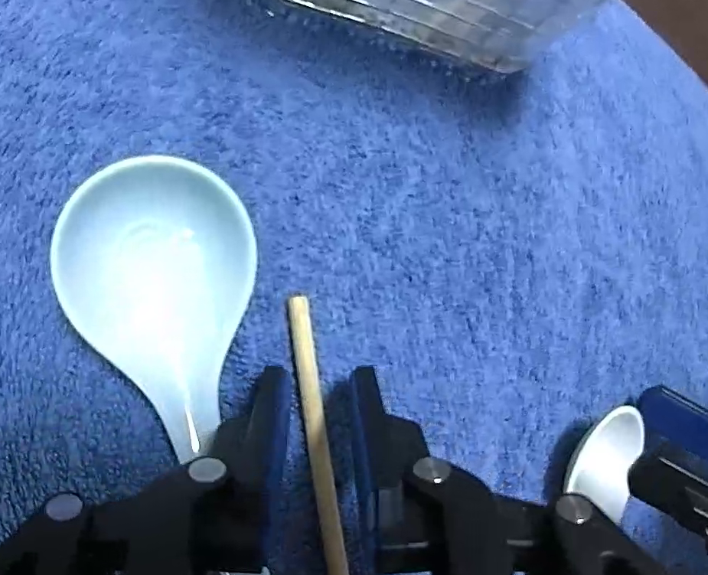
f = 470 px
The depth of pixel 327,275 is 138 mm.
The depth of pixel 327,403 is 131 mm.
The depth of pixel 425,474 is 80 mm.
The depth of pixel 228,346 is 114 mm.
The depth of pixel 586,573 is 56 mm.
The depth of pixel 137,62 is 127 mm.
